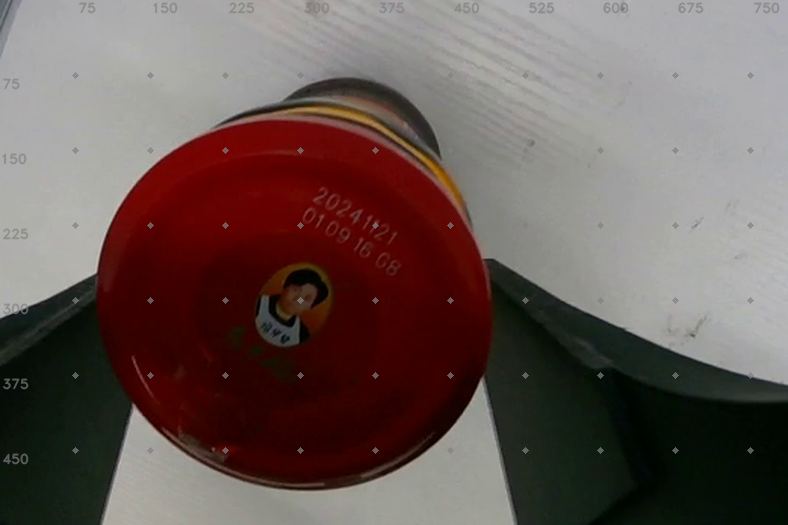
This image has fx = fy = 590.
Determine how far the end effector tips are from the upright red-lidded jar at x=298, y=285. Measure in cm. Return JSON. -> {"value_cm": 4.8}
